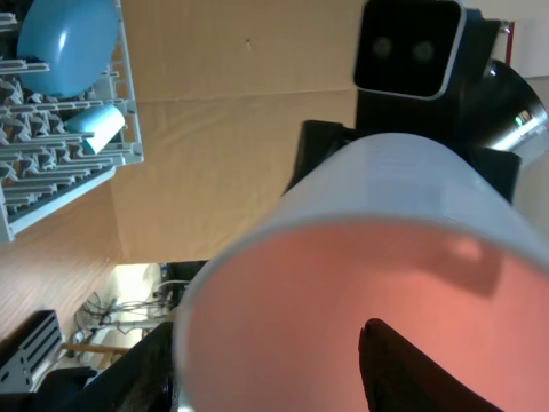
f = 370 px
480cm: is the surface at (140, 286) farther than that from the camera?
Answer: no
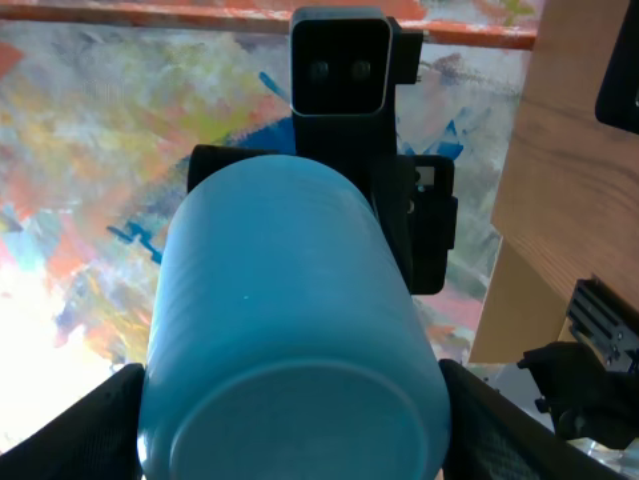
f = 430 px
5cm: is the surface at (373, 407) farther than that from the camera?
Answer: yes
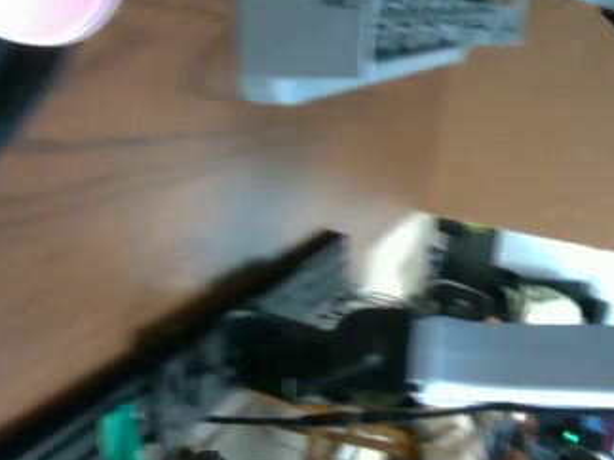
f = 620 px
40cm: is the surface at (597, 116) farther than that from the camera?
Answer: yes
